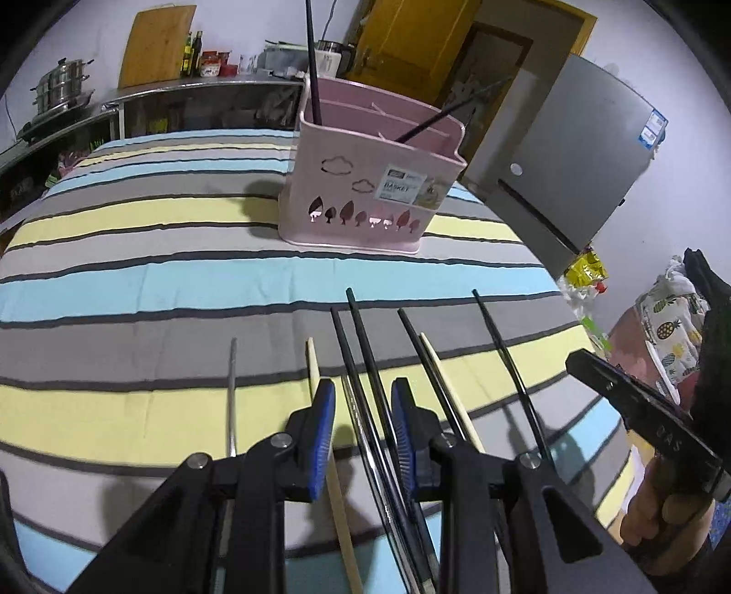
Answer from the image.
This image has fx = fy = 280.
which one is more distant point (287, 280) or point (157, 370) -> Point (287, 280)
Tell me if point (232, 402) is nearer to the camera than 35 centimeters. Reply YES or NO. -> YES
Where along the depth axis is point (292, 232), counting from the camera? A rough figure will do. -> 23 centimeters
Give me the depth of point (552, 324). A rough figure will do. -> 28 centimeters
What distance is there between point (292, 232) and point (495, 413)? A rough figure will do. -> 23 centimeters
